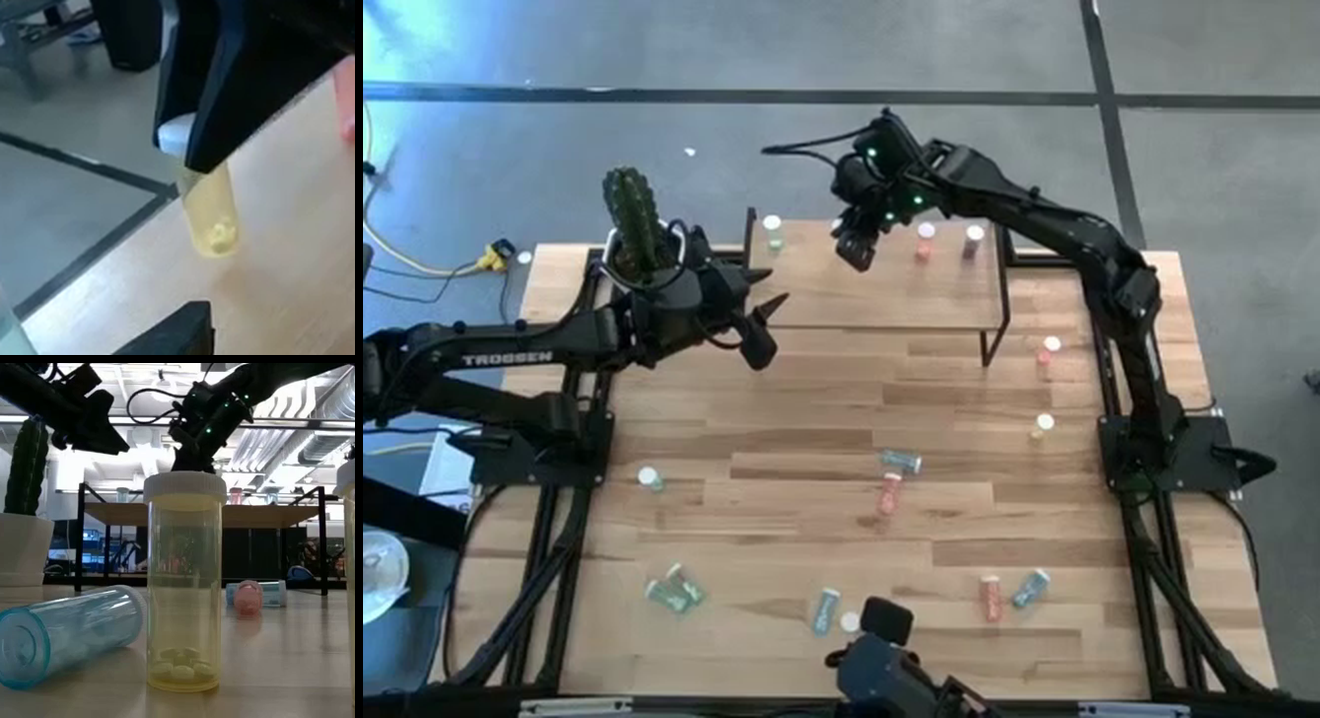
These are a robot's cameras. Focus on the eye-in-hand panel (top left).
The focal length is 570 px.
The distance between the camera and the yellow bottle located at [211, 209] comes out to 24.8 cm.
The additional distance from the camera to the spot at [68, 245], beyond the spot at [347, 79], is 177.9 cm.
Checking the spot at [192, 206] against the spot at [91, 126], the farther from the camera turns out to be the spot at [91, 126].
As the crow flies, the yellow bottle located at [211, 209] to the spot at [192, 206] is 0.8 cm.
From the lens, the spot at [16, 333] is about 20.5 cm away.
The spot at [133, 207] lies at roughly 219.7 cm from the camera.
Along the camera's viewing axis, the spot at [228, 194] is 25.0 cm out.
